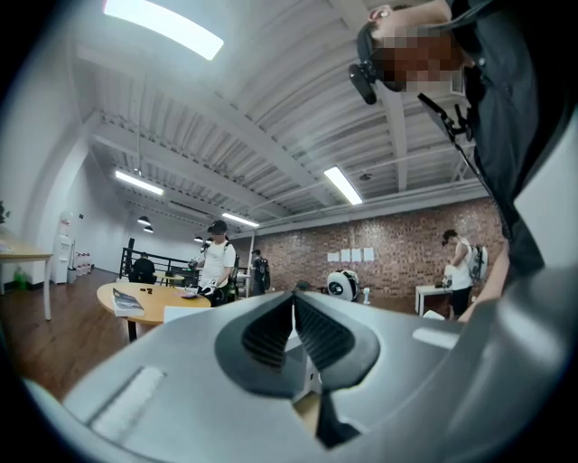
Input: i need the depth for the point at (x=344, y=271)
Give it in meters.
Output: 1.72 m, roughly.
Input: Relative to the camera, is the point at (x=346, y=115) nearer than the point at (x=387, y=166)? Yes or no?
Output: yes
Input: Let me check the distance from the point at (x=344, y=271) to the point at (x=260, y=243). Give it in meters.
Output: It's about 3.84 m.
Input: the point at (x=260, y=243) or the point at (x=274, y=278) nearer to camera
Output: The point at (x=274, y=278), by the look of it.
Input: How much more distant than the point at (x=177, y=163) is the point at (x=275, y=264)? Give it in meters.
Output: Something like 2.35 m.
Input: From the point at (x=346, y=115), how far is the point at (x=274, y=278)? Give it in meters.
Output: About 4.33 m apart.
